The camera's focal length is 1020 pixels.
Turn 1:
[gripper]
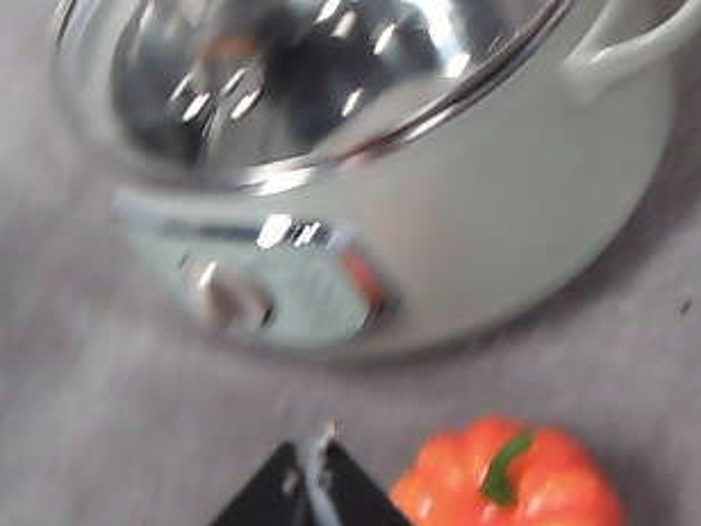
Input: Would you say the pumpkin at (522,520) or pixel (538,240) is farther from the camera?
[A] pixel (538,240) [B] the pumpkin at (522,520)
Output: A
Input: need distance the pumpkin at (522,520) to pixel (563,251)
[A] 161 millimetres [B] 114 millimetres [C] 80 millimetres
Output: B
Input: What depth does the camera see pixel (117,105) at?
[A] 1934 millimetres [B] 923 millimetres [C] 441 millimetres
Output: C
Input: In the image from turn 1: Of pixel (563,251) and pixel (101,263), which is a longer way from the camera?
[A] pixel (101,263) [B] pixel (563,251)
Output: A
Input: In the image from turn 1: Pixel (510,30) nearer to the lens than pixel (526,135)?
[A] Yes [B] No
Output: B
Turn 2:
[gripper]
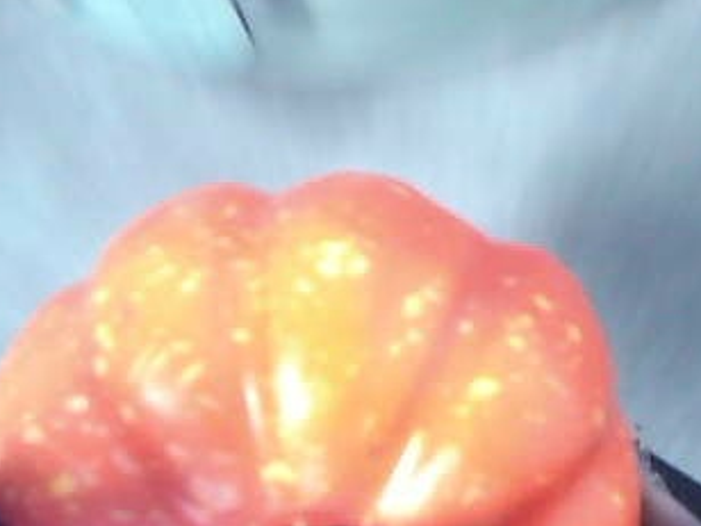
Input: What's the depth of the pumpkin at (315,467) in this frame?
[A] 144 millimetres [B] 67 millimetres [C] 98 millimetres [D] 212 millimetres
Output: C
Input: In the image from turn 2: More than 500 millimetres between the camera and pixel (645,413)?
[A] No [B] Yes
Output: A
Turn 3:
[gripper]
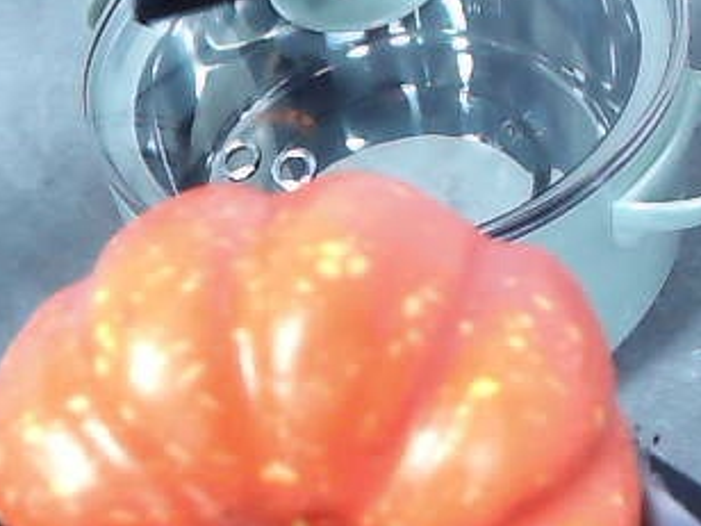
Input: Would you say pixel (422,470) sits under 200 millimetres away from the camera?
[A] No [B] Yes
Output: B
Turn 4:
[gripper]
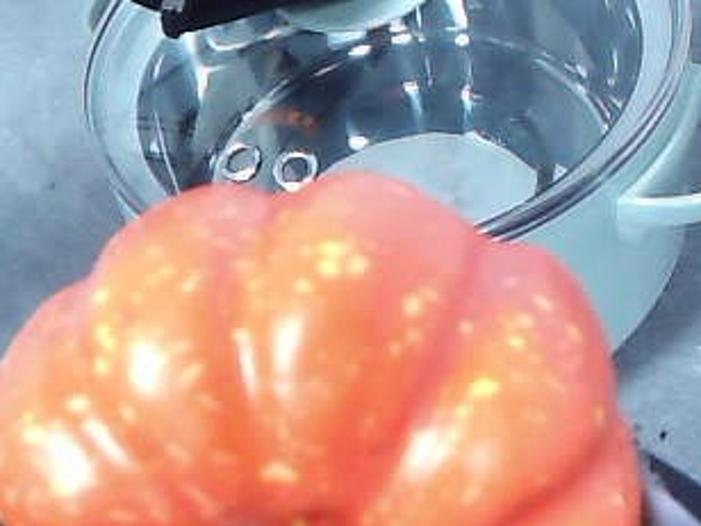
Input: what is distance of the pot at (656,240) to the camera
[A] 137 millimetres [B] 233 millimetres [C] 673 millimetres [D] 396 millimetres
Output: D
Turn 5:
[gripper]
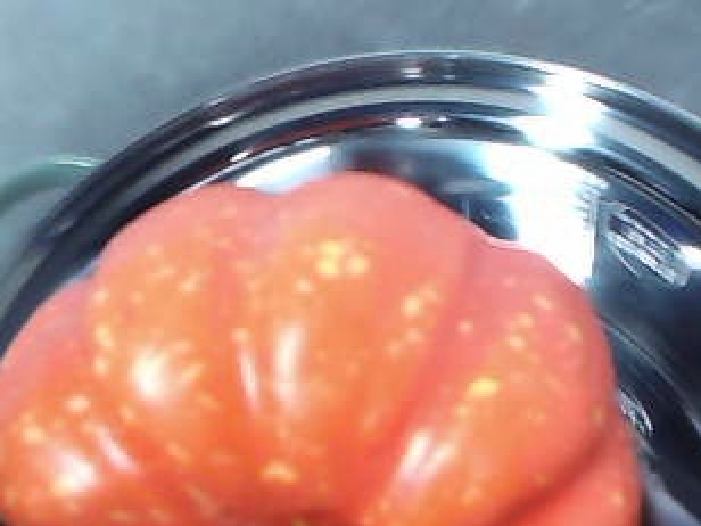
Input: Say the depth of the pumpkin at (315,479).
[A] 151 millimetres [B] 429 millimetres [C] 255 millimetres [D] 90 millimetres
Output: D
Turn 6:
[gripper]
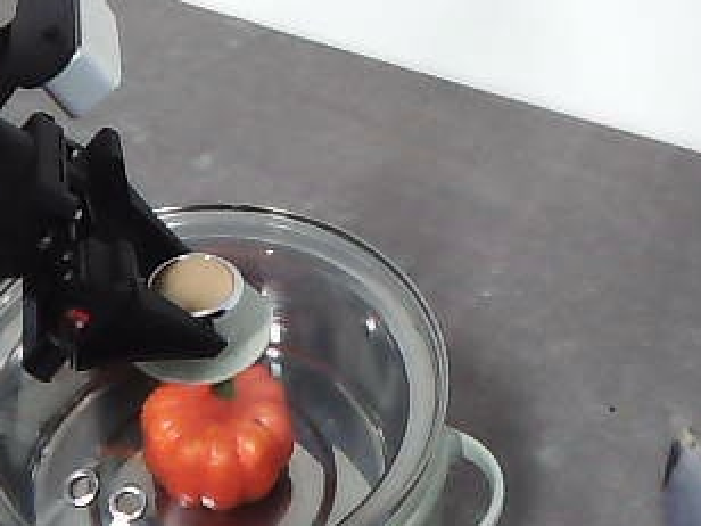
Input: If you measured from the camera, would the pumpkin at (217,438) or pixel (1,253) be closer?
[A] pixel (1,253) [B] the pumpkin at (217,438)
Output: A
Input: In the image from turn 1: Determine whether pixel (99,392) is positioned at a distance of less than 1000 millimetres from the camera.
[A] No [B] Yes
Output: B
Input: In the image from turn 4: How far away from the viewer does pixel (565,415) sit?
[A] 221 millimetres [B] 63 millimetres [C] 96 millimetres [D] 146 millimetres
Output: C
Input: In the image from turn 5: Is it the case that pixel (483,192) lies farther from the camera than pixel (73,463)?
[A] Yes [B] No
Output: A
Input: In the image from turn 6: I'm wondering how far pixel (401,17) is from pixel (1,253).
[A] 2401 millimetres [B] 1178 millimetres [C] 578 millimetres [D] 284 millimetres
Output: C
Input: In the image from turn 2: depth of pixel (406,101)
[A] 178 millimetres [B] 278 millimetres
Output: B
